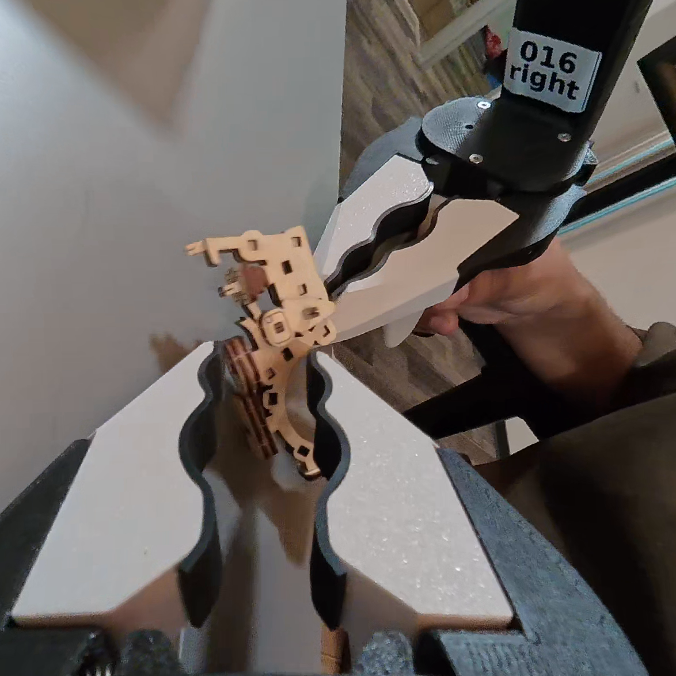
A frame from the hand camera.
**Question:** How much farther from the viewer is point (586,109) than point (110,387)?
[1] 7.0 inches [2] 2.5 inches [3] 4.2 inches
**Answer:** 3

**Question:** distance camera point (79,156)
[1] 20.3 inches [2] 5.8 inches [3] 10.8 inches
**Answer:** 2

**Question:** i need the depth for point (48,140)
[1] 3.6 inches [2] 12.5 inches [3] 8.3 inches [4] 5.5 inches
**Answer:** 4

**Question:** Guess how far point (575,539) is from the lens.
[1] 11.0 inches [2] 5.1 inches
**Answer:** 1

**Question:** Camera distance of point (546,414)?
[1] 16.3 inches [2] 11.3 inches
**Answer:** 1

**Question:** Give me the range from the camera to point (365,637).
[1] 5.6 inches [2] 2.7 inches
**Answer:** 2

